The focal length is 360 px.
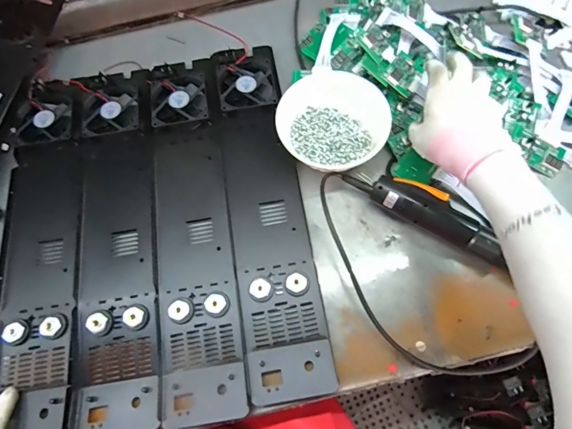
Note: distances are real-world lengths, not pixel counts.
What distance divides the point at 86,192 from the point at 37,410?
265 mm

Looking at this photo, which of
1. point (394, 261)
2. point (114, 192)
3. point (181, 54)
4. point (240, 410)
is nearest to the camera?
point (240, 410)

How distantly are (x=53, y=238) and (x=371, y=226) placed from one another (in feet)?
1.38

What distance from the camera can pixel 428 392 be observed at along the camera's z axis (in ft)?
3.49

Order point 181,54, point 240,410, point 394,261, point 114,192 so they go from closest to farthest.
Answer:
1. point 240,410
2. point 394,261
3. point 114,192
4. point 181,54

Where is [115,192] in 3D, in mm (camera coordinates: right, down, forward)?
(-235, -31, 496)

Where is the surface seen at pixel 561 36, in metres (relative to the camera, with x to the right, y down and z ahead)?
(0.416, -0.268, 0.542)

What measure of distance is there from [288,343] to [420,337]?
0.15 meters

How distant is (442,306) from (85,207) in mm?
480

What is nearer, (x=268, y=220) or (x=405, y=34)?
(x=268, y=220)

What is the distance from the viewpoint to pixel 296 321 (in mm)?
422

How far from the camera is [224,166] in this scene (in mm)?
503

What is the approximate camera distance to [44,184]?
50.3 centimetres

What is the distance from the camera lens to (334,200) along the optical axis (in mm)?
482

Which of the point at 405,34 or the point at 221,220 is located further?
the point at 405,34

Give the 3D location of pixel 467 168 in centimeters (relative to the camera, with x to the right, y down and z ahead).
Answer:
(17.1, -4.3, 33.7)

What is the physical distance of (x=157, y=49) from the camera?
0.59m

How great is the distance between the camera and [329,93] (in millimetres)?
511

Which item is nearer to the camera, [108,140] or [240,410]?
[240,410]

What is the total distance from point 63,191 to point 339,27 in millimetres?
463

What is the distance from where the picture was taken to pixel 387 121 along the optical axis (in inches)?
17.91

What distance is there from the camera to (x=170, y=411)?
392mm

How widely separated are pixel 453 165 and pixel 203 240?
1.000 feet
